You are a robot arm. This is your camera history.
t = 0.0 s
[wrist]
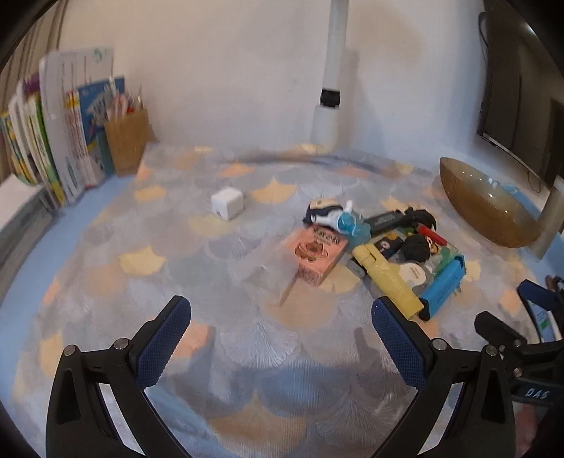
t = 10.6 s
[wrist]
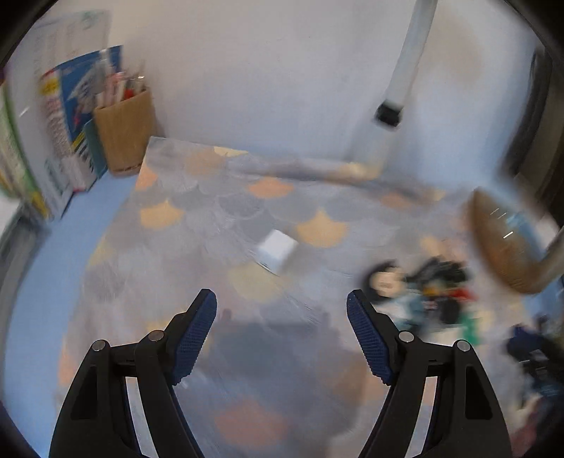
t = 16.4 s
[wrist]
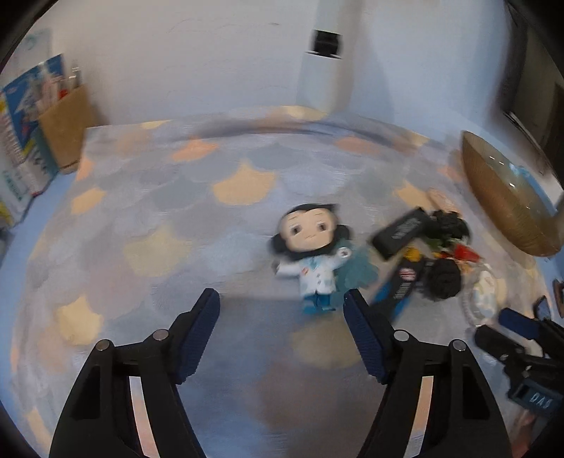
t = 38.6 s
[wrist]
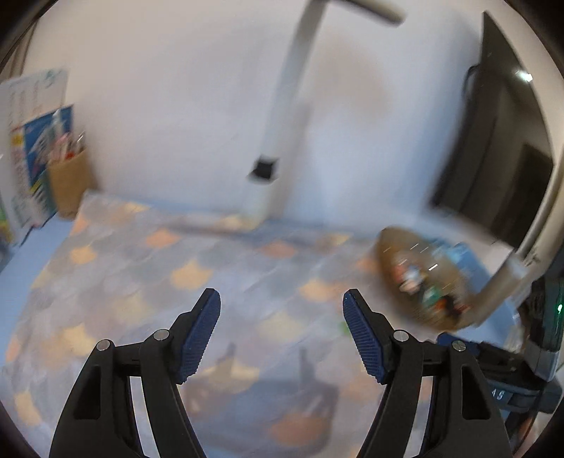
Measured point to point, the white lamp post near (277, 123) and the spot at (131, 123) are 28.5 centimetres apart.
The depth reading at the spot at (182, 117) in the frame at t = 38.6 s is 31.6 centimetres.
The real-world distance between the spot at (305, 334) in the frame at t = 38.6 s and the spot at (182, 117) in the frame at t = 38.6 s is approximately 39.5 centimetres.
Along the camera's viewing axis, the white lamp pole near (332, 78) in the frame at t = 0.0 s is 26.6 centimetres out.
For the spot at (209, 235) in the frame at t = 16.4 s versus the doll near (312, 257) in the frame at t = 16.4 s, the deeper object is the spot at (209, 235) in the frame at t = 16.4 s.
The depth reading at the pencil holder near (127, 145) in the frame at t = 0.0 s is 30.4 centimetres.
